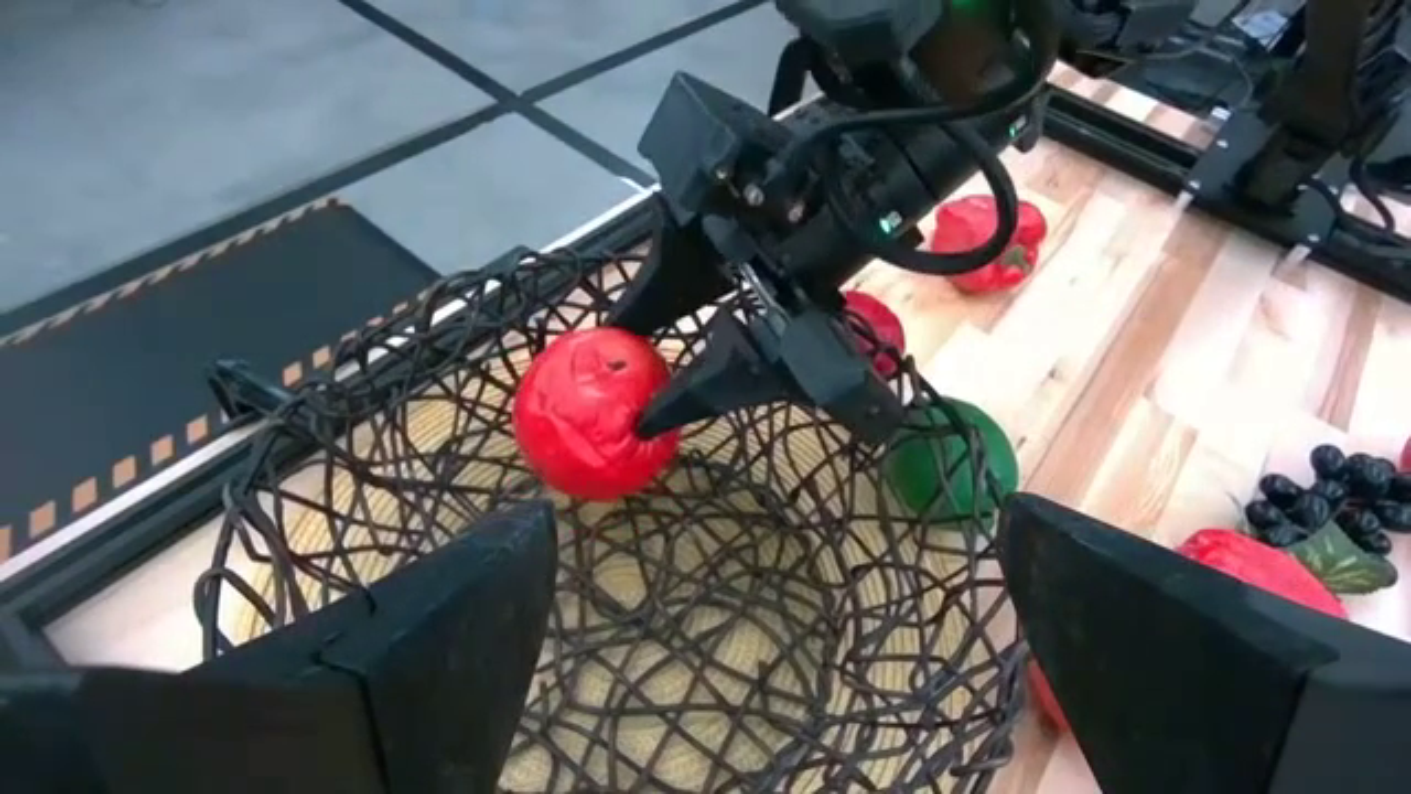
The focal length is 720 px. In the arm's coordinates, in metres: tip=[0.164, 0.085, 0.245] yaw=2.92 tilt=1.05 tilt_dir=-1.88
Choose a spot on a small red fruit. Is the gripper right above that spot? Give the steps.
Small red fruit: at (596, 376)
Going straight down, the gripper lands: below the image
Offset right in the image ~ -0.041 m
Offset up in the image ~ 0.150 m
Image right, in the arm's axes = (cos(yaw), sin(yaw)) = (cos(2.92), sin(2.92)) = (-0.976, 0.220)
Image up, in the arm's axes = (-sin(yaw), cos(yaw)) = (-0.220, -0.976)
Move = offset right * image right + offset up * image up = -0.041 * (-0.976, 0.220) + 0.150 * (-0.220, -0.976) = (0.007, -0.155) m
Goal = tip + move = (0.164, 0.085) + (0.007, -0.155) = (0.171, -0.070) m
Distance to move = sqrt(0.007**2 + (-0.155)**2) = 0.155 m
Lined up (within 0.02 m)? 0.155 >= 0.02, so no
